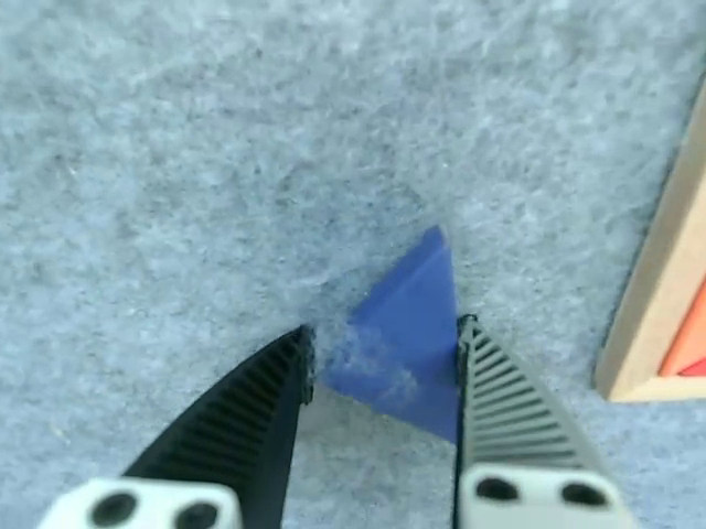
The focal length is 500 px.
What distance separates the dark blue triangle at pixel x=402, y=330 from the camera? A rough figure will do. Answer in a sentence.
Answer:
Relative to the camera, the dark blue triangle at pixel x=402, y=330 sits at a depth of 106 mm.
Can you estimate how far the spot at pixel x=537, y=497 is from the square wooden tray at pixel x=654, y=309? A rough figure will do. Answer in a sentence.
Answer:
A string stretched from the square wooden tray at pixel x=654, y=309 to the spot at pixel x=537, y=497 would measure 56 mm.
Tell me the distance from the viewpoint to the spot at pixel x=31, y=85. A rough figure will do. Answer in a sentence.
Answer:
In camera coordinates, the spot at pixel x=31, y=85 has a depth of 84 mm.
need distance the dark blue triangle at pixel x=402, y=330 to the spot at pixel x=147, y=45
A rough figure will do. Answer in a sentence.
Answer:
The dark blue triangle at pixel x=402, y=330 and the spot at pixel x=147, y=45 sit about 71 mm from each other.
